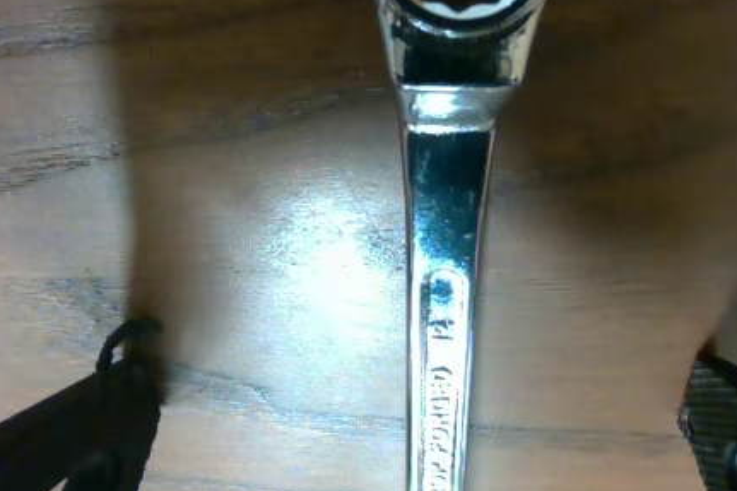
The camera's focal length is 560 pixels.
> How far are you from the silver wrench? Measure from the fingertips.
0.064 m
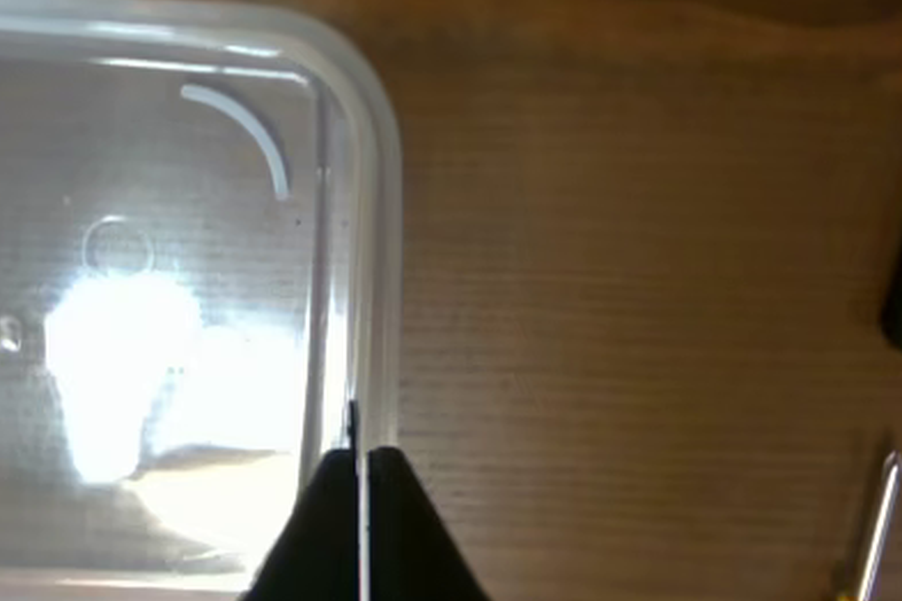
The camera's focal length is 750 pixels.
> How far are you from the container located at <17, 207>? Measure from the fingertips.
0.146 m
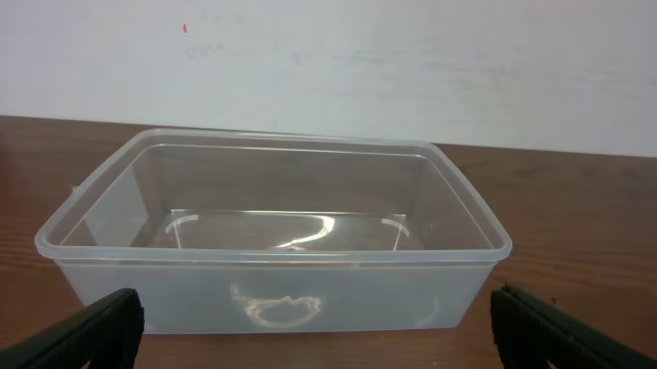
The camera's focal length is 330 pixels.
> How far are you from the container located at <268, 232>? Measure from the fingertips.
0.291 m
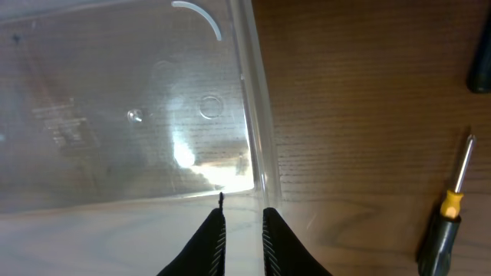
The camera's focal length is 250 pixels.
> How far are you from the black handle located at <435, 252>? Measure from the fingertips.
0.223 m
